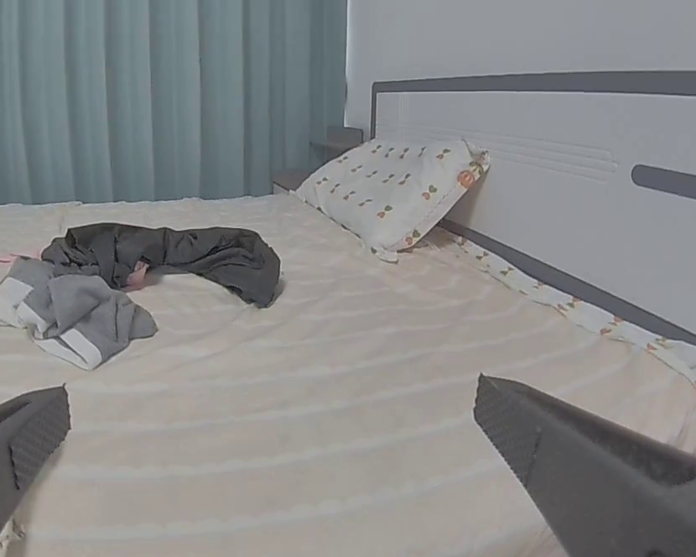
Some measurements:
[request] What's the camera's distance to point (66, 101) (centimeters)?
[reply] Roughly 143.1 cm
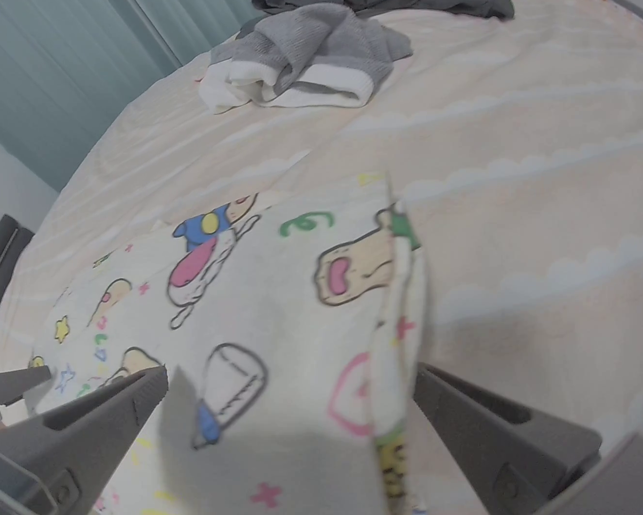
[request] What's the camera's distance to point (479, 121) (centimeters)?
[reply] Roughly 16.6 cm
